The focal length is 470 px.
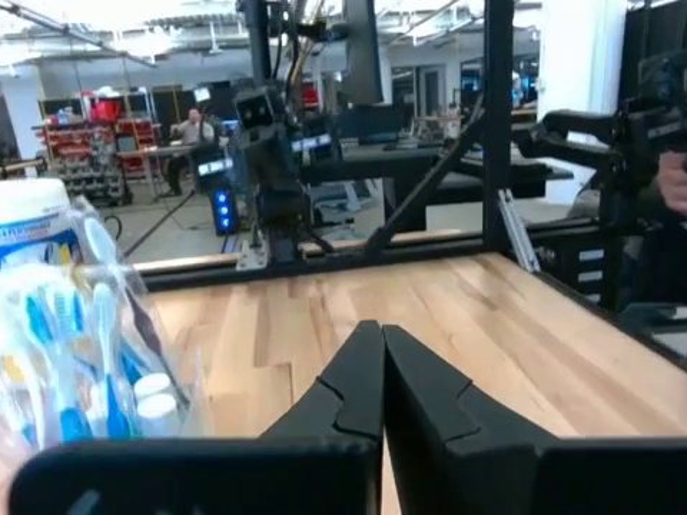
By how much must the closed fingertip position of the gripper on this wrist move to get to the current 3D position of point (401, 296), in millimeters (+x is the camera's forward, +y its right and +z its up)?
(414, 56, -24)

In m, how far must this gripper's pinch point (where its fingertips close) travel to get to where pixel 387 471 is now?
0.226

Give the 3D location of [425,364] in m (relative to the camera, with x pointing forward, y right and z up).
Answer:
(0.083, 0.015, -0.019)

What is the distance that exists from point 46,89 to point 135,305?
4.538m

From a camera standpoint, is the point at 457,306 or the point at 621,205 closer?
the point at 457,306

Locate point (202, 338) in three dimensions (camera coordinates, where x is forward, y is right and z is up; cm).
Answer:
(47.3, -14.5, -8.3)

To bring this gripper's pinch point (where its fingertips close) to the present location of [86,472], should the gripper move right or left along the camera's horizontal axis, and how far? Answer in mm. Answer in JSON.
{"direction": "left", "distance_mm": 29}

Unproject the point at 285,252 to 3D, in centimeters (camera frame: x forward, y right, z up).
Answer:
(63.6, -8.0, 0.7)

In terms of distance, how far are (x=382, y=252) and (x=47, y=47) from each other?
435.4 cm

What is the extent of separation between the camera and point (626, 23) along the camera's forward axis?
2535 millimetres

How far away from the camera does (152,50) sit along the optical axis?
385.5cm

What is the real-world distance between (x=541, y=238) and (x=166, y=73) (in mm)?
4026

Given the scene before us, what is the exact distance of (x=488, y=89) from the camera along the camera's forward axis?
0.662 metres

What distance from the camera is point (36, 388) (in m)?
0.232

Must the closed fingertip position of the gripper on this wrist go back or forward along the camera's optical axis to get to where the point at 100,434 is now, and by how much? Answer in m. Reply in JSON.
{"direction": "forward", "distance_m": 0.138}

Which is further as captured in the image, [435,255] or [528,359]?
[435,255]

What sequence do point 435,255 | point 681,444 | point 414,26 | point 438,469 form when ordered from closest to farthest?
point 681,444 → point 438,469 → point 435,255 → point 414,26

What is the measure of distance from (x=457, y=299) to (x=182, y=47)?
4097 mm

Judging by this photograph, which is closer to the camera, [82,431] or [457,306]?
[82,431]

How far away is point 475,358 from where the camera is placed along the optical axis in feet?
1.335

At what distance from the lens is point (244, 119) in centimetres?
52.6

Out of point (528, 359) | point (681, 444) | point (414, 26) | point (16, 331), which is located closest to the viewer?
point (681, 444)

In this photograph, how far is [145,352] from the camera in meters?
0.284

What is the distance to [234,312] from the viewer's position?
521 mm

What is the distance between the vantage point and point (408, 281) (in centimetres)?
56.1

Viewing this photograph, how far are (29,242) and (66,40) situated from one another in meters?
4.268
